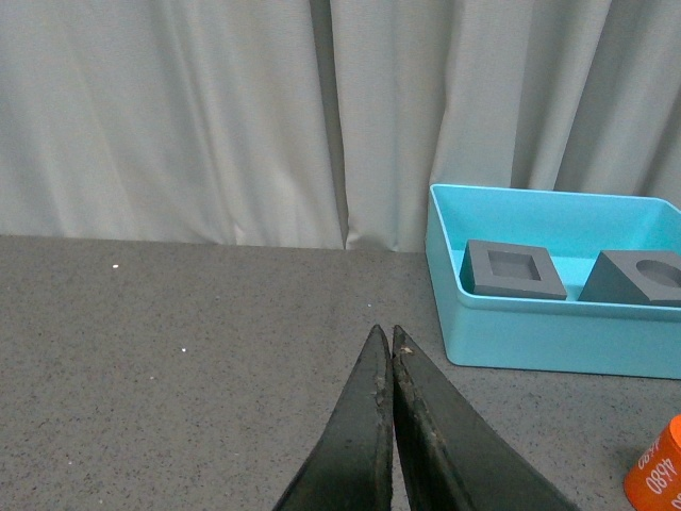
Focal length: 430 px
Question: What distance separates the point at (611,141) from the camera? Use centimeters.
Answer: 54.3 centimeters.

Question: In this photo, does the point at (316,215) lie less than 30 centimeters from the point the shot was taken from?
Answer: No

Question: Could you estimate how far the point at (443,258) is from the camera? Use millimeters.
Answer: The camera is 469 millimeters from the point at (443,258).

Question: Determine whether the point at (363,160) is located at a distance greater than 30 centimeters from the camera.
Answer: Yes

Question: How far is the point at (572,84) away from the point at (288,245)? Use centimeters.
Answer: They're about 41.4 centimeters apart.

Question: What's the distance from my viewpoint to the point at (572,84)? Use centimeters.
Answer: Roughly 48.6 centimeters from the viewpoint.

